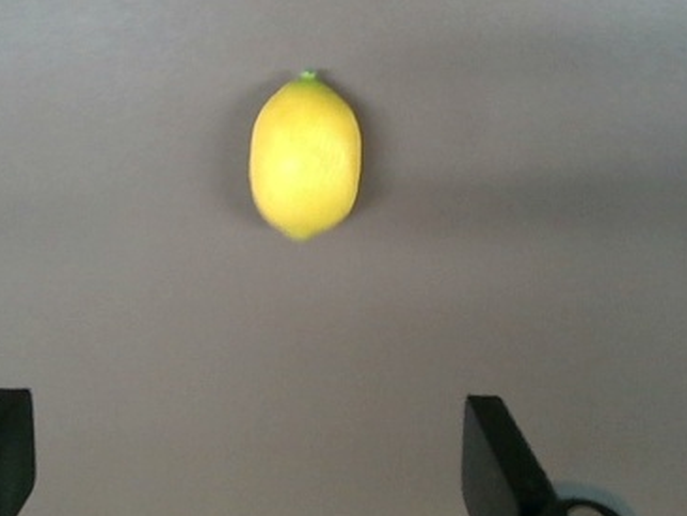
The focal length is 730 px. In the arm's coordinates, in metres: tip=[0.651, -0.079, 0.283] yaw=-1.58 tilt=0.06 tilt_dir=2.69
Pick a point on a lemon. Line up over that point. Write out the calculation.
Lemon: at (303, 161)
Going straight down, the gripper lands at: (287, 209)
Error right in the picture ~ 0.009 m
Error up in the picture ~ 0.028 m
Picture right, in the arm's axes = (cos(yaw), sin(yaw)) = (cos(-1.58), sin(-1.58)) = (-0.009, -1.000)
Picture up, in the arm's axes = (-sin(yaw), cos(yaw)) = (1.000, -0.009)
Move = error right * picture right + error up * picture up = 0.009 * (-0.009, -1.000) + 0.028 * (1.000, -0.009) = (0.028, -0.009) m
Goal = tip + move = (0.651, -0.079) + (0.028, -0.009) = (0.679, -0.088) m
Distance to move = sqrt(0.028**2 + (-0.009)**2) = 0.029 m
Already lined up (within 0.02 m)? 0.029 >= 0.02, so no
